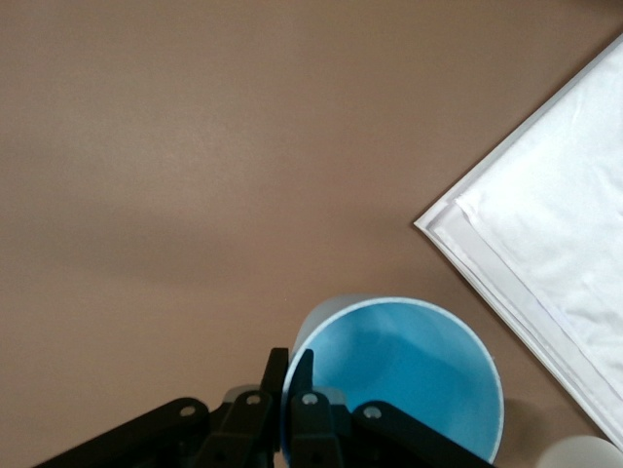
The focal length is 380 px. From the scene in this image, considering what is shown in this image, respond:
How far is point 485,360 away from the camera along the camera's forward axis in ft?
0.505

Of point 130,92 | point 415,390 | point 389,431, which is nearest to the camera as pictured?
point 389,431

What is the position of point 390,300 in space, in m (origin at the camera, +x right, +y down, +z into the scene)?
(0.030, 0.024, 0.147)

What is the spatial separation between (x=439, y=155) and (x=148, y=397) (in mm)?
403

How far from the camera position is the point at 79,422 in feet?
1.328

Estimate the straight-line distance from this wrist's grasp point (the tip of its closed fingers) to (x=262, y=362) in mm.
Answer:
257

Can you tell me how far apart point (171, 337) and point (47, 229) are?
167 mm

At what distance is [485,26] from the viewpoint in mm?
377

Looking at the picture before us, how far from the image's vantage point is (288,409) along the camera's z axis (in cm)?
12.6

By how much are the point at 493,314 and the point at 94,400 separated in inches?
17.39

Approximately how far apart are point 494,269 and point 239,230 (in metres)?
0.275

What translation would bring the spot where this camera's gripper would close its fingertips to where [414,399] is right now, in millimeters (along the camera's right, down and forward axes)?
(61, 19, 26)

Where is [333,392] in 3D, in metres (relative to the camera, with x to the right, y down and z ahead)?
(0.007, 0.056, 0.137)

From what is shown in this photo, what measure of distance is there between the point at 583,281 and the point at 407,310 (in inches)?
12.69

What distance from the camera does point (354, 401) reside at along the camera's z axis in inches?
8.24

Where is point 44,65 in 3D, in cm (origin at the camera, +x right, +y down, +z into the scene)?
(-26.5, -16.9, 36.6)

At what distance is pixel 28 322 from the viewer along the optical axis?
1.272 ft

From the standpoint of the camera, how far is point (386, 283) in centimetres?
40.2

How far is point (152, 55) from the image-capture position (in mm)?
369

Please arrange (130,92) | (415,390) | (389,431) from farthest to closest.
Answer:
1. (130,92)
2. (415,390)
3. (389,431)

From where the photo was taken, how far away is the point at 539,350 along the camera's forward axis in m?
0.418

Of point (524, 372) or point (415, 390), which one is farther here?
point (524, 372)

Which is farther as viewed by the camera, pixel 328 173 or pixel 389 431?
pixel 328 173

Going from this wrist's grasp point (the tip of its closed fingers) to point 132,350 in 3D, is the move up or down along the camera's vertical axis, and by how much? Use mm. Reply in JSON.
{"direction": "down", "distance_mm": 56}

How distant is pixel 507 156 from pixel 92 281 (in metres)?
0.448

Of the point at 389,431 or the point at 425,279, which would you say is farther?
the point at 425,279

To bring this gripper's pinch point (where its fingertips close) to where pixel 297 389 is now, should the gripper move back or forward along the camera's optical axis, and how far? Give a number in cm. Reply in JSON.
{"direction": "back", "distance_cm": 3.6}
